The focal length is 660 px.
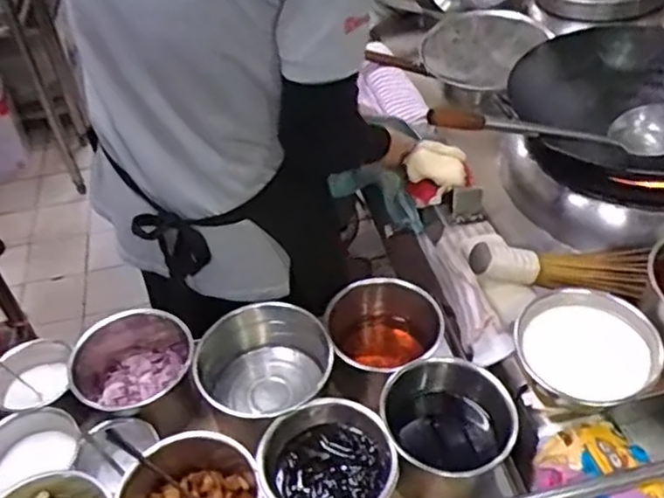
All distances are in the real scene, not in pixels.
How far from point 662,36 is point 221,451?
1105 mm

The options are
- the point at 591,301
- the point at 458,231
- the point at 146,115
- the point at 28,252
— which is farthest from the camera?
the point at 28,252

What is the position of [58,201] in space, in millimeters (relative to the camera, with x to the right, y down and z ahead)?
(-1037, -181, 2507)

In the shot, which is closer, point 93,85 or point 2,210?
point 93,85

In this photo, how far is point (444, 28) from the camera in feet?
5.316

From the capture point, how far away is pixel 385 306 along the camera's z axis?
95.7 cm

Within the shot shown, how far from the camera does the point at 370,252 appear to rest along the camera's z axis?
238.8 cm

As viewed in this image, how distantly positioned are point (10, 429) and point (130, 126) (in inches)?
16.19

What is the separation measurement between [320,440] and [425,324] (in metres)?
0.253

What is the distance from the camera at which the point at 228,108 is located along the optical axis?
2.447 ft

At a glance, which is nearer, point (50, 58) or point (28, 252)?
point (50, 58)

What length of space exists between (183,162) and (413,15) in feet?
4.139

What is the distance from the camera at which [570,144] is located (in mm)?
1094

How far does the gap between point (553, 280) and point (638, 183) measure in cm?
24.2

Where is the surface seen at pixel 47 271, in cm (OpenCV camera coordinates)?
(-104.9, 8.2, 243.5)

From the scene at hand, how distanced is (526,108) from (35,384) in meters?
0.944

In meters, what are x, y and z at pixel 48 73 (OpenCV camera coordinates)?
(-1.003, -0.620, 2.337)

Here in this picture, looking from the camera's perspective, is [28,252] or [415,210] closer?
[415,210]

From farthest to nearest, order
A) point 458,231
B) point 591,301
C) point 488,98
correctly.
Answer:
1. point 488,98
2. point 458,231
3. point 591,301

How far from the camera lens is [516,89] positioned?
3.949ft

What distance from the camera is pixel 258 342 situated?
0.941 meters

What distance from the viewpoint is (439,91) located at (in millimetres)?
1500

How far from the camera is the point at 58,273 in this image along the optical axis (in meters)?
2.438
